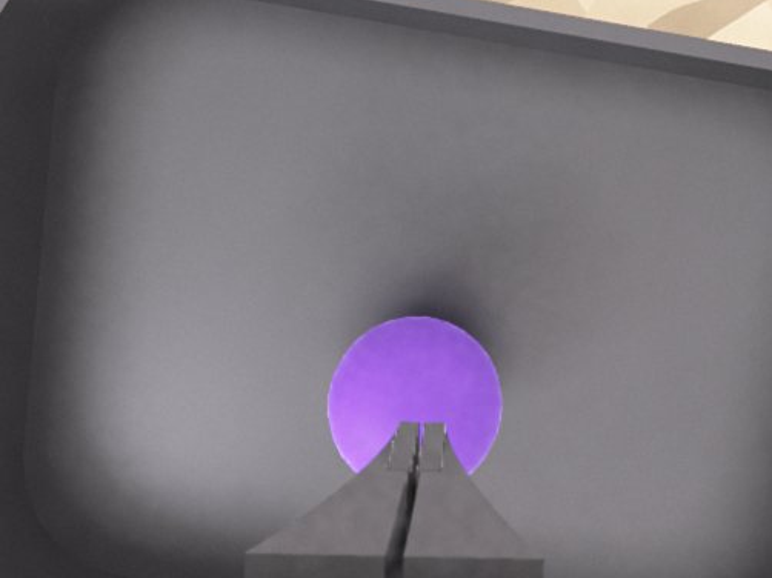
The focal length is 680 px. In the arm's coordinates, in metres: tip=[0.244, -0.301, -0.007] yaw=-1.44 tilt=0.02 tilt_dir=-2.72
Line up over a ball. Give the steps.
Ball: pixel (414, 388)
Spot straight below the gripper: (426, 421)
Gap right in the image ≈ -0.004 m
Gap up in the image ≈ 0.009 m
Image right, in the arm's axes = (cos(yaw), sin(yaw)) = (cos(-1.44), sin(-1.44)) = (0.130, -0.991)
Image up, in the arm's axes = (-sin(yaw), cos(yaw)) = (0.991, 0.130)
Move = gap right * image right + gap up * image up = -0.004 * (0.130, -0.991) + 0.009 * (0.991, 0.130) = (0.008, 0.005) m
New position = tip + move = (0.244, -0.301) + (0.008, 0.005) = (0.252, -0.296) m
Distance to move = sqrt(0.008^2 + 0.005^2) = 0.009 m
Lined up to begin with (within 0.02 m)? 0.009 < 0.02, so yes
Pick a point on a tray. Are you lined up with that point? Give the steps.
Tray: pixel (468, 180)
Spot straight below the gripper: (426, 421)
Gap right in the image ≈ 0.011 m
Gap up in the image ≈ 0.066 m
Image right, in the arm's axes = (cos(yaw), sin(yaw)) = (cos(-1.44), sin(-1.44)) = (0.130, -0.991)
Image up, in the arm's axes = (-sin(yaw), cos(yaw)) = (0.991, 0.130)
Move = gap right * image right + gap up * image up = 0.011 * (0.130, -0.991) + 0.066 * (0.991, 0.130) = (0.067, -0.002) m
New position = tip + move = (0.244, -0.301) + (0.067, -0.002) = (0.311, -0.303) m
Distance to move = sqrt(0.067^2 + (-0.002)^2) = 0.067 m
Lined up (within 0.02 m)? 0.067 >= 0.02, so no
